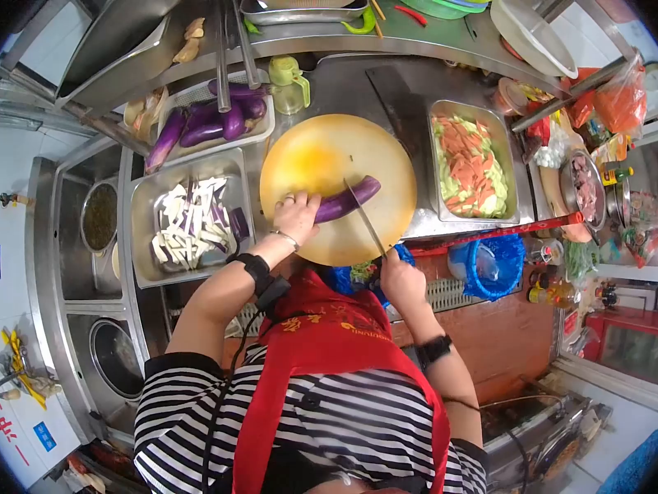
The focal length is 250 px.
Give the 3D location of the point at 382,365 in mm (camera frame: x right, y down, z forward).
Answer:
(60, 133, 258)

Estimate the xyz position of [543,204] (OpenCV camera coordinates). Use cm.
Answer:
(72.1, -14.7, 61.5)

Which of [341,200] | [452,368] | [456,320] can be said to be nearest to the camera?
[452,368]

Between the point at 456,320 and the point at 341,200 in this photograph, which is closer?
the point at 341,200

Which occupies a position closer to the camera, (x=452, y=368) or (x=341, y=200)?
(x=452, y=368)

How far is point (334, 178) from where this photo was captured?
0.57 m

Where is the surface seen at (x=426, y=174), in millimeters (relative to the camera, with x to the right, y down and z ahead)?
(245, -183, 585)

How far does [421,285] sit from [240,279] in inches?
11.98

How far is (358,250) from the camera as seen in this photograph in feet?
1.84

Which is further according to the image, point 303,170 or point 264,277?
point 303,170

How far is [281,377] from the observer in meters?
0.21

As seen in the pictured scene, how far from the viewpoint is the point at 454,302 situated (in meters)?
1.45

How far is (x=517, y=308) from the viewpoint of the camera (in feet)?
4.74

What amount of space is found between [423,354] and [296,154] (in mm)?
498

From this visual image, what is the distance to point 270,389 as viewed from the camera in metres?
0.20

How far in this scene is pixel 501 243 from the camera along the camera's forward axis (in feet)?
3.80

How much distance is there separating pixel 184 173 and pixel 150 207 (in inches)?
5.27

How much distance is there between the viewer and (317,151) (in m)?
0.57

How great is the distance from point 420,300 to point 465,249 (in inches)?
36.82

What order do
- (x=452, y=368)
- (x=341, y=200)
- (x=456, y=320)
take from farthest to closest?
(x=456, y=320), (x=341, y=200), (x=452, y=368)

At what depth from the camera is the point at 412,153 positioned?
0.58 metres

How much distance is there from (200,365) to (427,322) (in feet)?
1.13

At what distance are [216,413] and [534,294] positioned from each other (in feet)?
6.49
